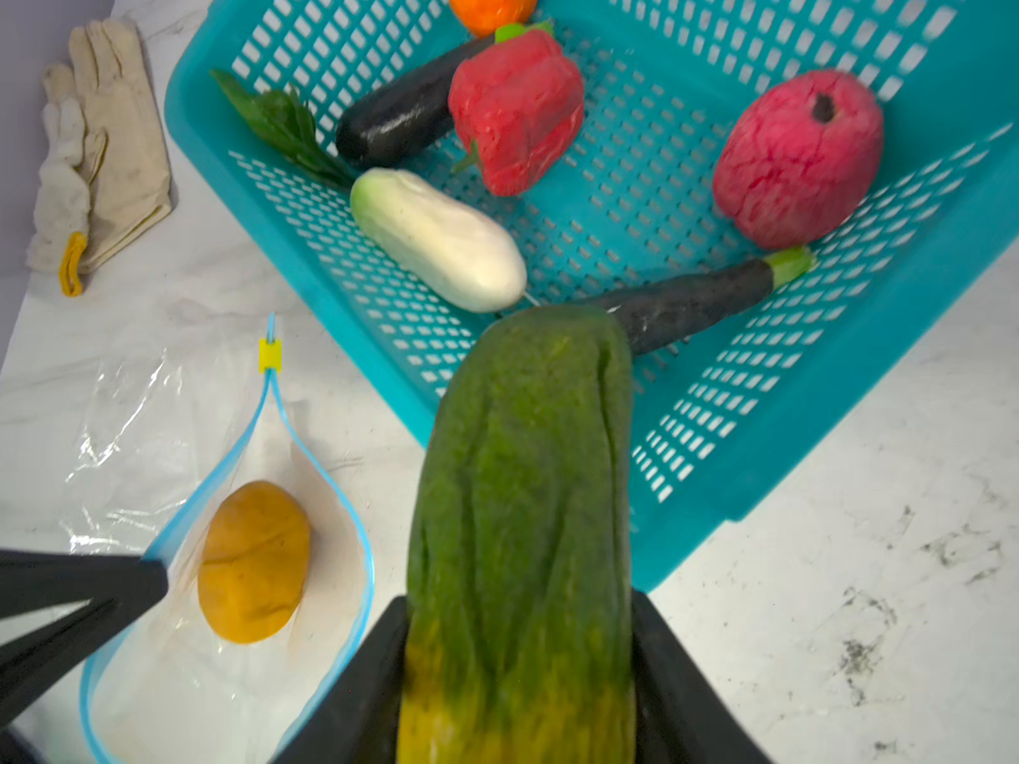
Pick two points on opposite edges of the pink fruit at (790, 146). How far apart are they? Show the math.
Physical size ≈ 6.3 cm
Opposite edges: (749, 107), (855, 208)
Apparent size = √((855 - 749)² + (208 - 107)²) = 146 px
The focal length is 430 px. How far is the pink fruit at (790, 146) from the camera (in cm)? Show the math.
Distance from the camera = focal length × physical size / apparent size = 430 × 6.3 / 146 = 18.6 cm
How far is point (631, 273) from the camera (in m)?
0.257
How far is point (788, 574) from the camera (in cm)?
21.8
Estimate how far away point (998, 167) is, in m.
0.128
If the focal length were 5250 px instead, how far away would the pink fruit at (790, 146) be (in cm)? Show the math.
Distance from the camera = focal length × physical size / apparent size = 5250 × 6.3 / 146 = 226.5 cm
